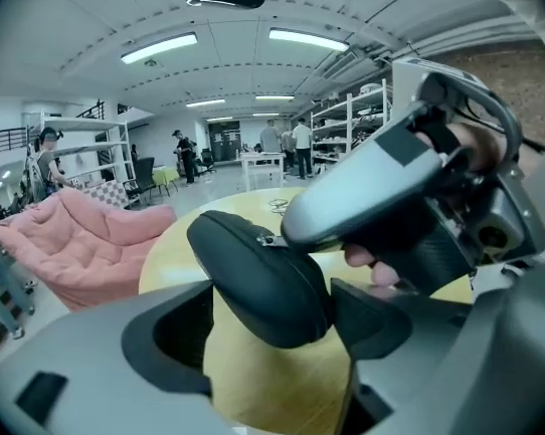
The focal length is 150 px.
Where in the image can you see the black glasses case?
(253,278)

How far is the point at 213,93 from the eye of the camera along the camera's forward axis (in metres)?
3.81

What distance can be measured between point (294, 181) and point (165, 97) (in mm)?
4695

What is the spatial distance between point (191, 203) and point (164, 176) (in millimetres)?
1064

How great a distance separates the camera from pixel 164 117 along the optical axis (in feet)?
13.44

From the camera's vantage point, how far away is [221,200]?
18.28 inches

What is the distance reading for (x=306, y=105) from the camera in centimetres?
446.4

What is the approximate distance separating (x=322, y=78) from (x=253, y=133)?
3.02 meters

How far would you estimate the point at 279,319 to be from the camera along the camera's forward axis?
0.07m

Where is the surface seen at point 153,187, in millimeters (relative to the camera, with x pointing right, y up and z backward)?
(-2320, 558, -2463)

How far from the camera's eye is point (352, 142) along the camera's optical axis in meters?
2.69

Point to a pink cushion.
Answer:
(73,244)

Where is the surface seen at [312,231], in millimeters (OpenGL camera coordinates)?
(21, -8, -78)

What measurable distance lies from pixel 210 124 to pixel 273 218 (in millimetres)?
6187

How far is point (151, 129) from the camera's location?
415.3 cm

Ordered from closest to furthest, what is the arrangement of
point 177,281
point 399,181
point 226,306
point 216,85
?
point 399,181
point 226,306
point 177,281
point 216,85

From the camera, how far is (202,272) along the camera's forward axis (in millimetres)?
197

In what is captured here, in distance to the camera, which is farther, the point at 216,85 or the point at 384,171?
the point at 216,85

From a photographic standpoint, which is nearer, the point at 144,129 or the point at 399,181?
the point at 399,181
